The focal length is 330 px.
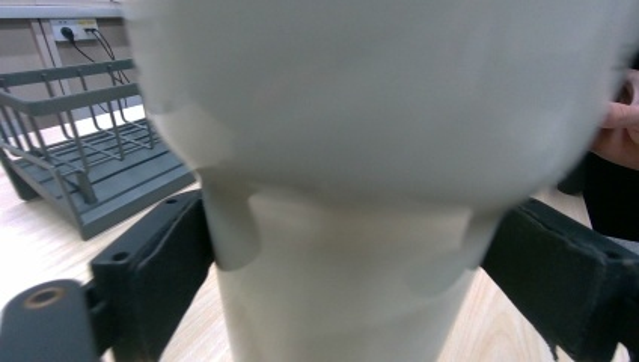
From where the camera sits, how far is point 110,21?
4.938 ft

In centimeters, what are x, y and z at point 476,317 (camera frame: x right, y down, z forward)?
(9.9, 8.5, 20.4)

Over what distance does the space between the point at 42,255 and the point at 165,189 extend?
9.7 centimetres

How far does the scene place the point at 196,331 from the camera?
0.606ft

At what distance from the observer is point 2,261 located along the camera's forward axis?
0.722 ft

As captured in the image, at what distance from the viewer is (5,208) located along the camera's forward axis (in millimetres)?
270

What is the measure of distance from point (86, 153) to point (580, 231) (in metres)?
0.352

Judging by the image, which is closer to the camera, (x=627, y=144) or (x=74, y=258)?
(x=74, y=258)

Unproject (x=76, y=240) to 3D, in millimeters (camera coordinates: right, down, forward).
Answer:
(-182, 44, 242)

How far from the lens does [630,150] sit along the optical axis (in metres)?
0.284

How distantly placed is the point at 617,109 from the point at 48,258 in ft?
1.467

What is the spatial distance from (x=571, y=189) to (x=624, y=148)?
6.7 centimetres

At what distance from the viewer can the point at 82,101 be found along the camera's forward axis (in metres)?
0.217

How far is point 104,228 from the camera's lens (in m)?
0.250

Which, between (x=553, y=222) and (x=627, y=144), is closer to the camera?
(x=553, y=222)

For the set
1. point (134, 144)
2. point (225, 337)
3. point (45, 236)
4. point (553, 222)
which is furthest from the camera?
point (134, 144)

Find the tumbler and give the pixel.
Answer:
[347, 227]

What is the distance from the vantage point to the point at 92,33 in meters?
1.456

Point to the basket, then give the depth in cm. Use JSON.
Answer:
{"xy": [74, 174], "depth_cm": 24.2}
